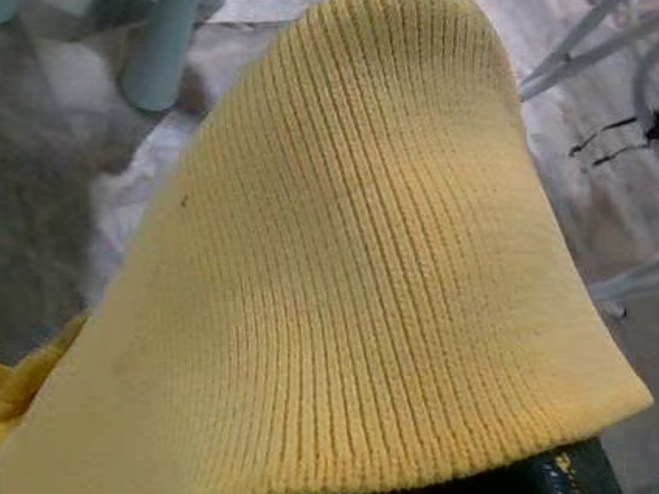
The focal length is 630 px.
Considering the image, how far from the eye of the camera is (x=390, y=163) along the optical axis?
0.214 ft

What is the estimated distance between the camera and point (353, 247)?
6.3 centimetres

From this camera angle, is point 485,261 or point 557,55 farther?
point 557,55

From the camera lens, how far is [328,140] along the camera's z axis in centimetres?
6.7

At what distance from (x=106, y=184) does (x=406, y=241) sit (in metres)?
0.903

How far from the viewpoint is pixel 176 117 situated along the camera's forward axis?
97.7cm

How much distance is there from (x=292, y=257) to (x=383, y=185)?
12 millimetres

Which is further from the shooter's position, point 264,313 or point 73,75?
point 73,75

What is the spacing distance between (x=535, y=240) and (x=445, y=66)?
0.87 inches

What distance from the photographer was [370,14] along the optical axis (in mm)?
68

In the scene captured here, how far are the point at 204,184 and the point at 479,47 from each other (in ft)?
0.122

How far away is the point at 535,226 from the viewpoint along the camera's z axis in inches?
2.82

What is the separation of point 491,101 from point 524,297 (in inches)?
1.00

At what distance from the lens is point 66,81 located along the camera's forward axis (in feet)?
3.014

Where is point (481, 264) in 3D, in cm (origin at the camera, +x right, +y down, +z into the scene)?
(1.5, 0.2, 6.4)

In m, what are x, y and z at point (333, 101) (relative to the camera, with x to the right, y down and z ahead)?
(0.000, -0.016, 0.068)

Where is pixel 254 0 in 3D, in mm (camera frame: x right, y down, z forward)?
(-132, -434, 1107)

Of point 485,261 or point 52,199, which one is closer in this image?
point 485,261

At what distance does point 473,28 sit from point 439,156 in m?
0.018

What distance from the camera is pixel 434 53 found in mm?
71

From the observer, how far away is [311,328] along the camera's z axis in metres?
0.063
